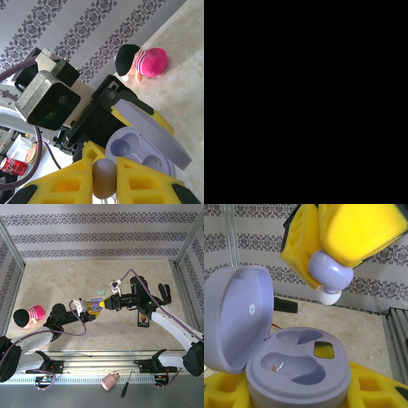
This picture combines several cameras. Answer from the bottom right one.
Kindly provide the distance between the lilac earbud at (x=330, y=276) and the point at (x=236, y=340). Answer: 4.9 centimetres
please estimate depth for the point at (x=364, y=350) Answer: 44.6 centimetres
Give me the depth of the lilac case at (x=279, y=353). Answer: 7.1 centimetres
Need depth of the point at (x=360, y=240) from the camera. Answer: 6.8 centimetres
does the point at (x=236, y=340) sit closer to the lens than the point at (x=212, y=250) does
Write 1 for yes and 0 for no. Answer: 1
